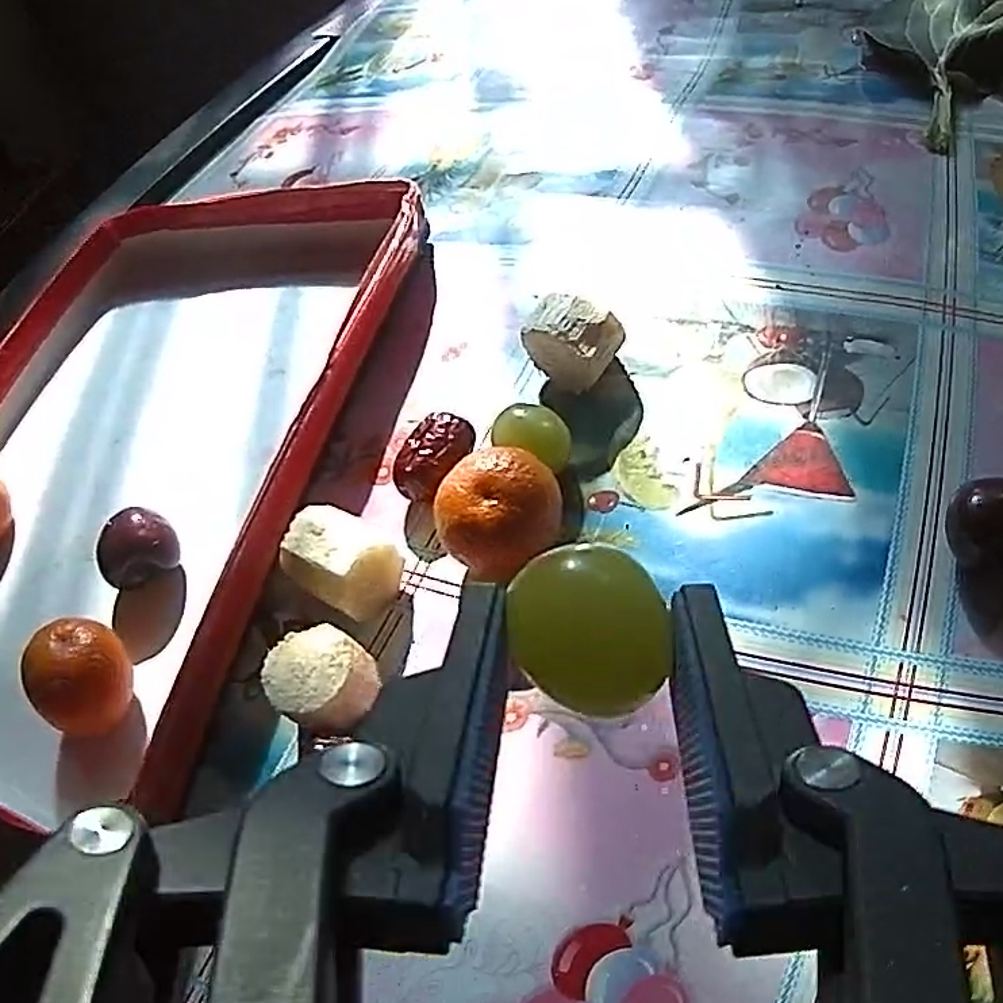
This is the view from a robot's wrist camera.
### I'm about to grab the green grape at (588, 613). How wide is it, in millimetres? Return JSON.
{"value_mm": 26}

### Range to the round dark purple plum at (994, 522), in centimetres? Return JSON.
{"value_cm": 20.1}

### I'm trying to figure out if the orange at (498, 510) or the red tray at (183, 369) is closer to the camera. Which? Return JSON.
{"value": "orange"}

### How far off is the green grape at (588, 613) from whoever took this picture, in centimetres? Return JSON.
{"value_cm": 11.5}

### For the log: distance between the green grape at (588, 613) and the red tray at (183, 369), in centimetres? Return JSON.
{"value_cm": 28.4}

